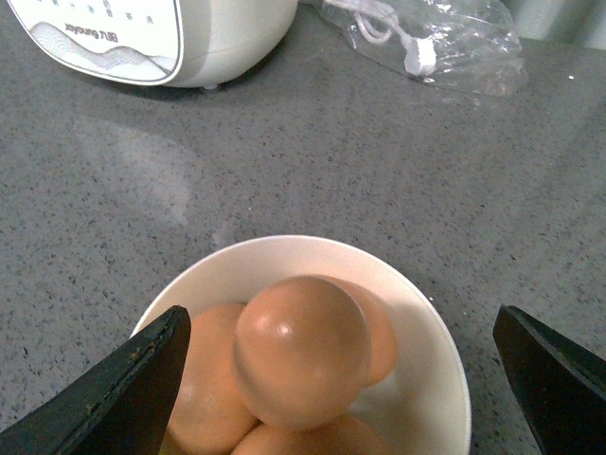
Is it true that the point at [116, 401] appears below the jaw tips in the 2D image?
Yes.

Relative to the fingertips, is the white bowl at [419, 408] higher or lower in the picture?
Lower.

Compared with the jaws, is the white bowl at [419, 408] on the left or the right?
Right.

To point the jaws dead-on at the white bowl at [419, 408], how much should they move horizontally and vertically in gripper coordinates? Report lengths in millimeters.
Right by 34 millimeters, down by 54 millimeters.

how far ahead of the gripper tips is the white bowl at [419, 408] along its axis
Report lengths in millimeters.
11 millimeters.

